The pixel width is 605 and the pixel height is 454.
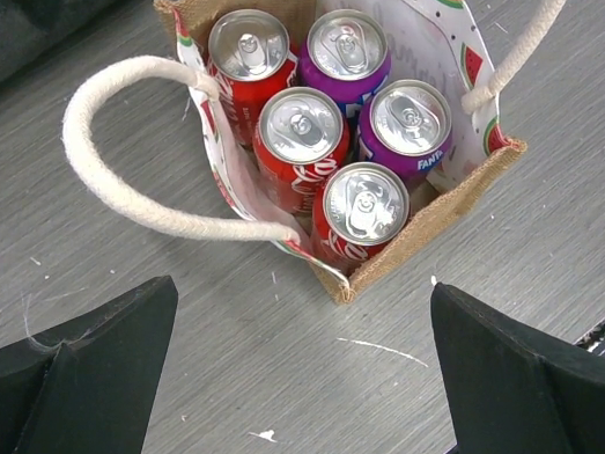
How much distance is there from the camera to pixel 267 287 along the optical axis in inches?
15.16

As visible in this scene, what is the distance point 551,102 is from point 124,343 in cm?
44.2

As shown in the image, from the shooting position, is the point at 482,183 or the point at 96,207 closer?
the point at 482,183

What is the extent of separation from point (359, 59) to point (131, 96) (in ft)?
0.745

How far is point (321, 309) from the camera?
0.382 meters

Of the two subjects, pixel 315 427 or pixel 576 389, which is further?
pixel 315 427

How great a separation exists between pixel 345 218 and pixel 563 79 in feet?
0.984

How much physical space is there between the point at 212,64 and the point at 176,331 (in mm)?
214

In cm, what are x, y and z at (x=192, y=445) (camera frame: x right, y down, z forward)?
(-8.9, 17.6, 36.0)

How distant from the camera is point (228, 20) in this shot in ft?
0.982

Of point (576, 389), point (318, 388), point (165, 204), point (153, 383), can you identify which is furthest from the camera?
point (165, 204)

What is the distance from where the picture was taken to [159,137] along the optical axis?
0.410m

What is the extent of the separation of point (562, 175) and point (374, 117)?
22.5 centimetres

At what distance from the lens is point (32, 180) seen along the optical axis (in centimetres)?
40.2

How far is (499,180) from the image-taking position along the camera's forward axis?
0.406 m

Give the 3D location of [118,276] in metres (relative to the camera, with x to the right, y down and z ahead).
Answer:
(-0.157, 0.042, 0.386)

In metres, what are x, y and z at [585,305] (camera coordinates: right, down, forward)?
(0.246, 0.068, 0.384)

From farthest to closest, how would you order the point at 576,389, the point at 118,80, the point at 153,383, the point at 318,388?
1. the point at 318,388
2. the point at 118,80
3. the point at 153,383
4. the point at 576,389

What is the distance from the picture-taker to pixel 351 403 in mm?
367

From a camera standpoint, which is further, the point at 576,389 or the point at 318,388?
the point at 318,388

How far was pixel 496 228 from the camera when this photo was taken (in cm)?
39.7

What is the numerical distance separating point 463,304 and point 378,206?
0.161m

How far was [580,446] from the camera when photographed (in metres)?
0.067
